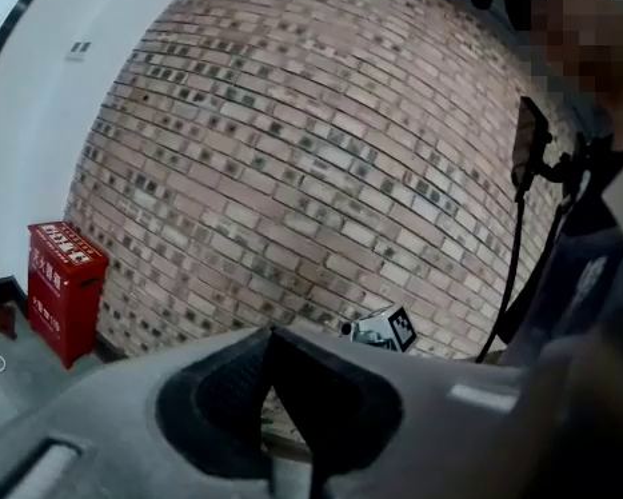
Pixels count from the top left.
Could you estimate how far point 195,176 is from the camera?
About 57.0 cm
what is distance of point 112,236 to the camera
About 56.8 cm
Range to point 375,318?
About 27.1 cm
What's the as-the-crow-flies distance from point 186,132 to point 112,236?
About 51.7 cm
